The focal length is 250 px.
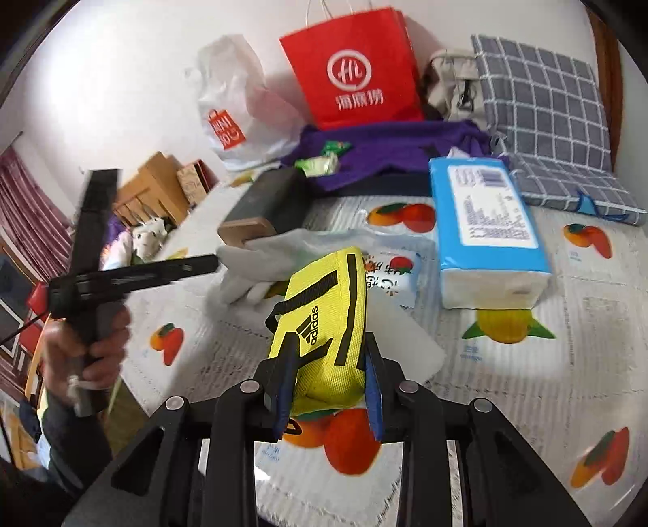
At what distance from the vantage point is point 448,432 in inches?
2.40

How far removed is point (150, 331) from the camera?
298mm

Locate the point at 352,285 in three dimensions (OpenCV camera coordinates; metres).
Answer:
(0.011, 0.005, 0.119)

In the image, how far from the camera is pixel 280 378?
80mm

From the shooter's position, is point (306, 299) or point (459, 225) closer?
point (306, 299)

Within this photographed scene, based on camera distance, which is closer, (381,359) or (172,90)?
(381,359)

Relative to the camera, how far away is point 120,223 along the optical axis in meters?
1.29

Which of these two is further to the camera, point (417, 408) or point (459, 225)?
point (459, 225)

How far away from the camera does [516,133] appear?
0.26m

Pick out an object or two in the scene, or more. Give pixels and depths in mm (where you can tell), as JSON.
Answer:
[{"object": "blue tissue pack", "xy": [482, 227], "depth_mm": 162}, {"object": "clear plastic bag", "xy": [389, 276]}, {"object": "checked cushion", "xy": [547, 122]}]

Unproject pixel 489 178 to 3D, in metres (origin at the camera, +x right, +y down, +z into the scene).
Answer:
(0.155, -0.094, 0.192)

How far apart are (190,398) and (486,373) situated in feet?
0.90

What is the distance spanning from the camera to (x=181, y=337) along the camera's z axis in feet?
0.88

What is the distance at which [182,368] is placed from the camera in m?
0.24

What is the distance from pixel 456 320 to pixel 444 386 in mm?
57

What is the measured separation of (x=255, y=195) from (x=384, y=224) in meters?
0.16

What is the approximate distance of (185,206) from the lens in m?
0.92

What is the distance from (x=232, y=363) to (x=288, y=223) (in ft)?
0.57
